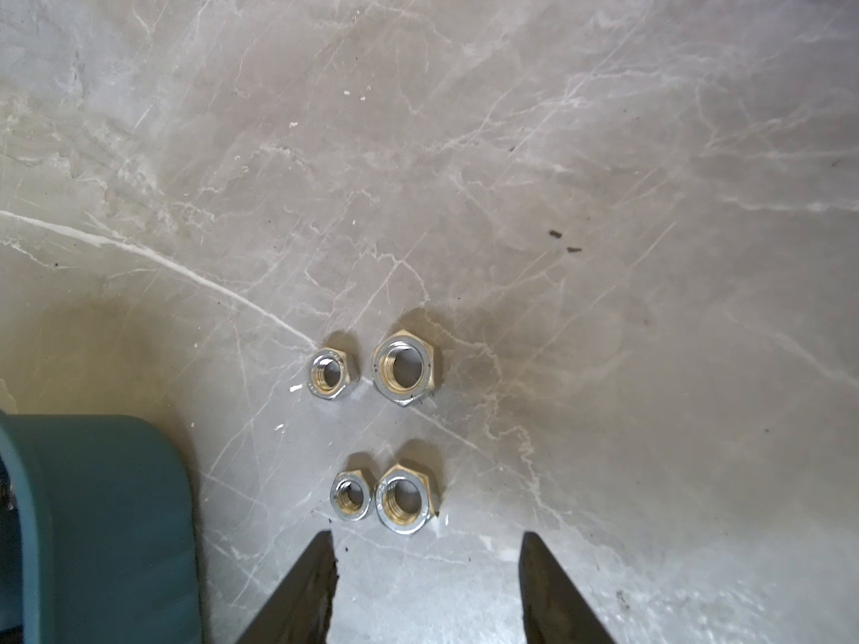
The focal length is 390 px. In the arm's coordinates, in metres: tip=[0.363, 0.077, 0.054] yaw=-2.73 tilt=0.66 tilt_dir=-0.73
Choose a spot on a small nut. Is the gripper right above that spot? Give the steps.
Small nut: pixel (330, 379)
Where the gripper would land: (459, 496)
Gap right in the image: about -0.055 m
Gap up in the image: about 0.039 m
Image right, in the arm's axes = (cos(yaw), sin(yaw)) = (cos(-2.73), sin(-2.73)) = (-0.916, -0.400)
Image up, in the arm's axes = (-sin(yaw), cos(yaw)) = (0.400, -0.916)
Move = gap right * image right + gap up * image up = -0.055 * (-0.916, -0.400) + 0.039 * (0.400, -0.916) = (0.066, -0.014) m
New position = tip + move = (0.363, 0.077) + (0.066, -0.014) = (0.429, 0.063) m
Distance to move = sqrt(0.066^2 + (-0.014)^2) = 0.067 m
Lined up (within 0.02 m)? 0.067 >= 0.02, so no
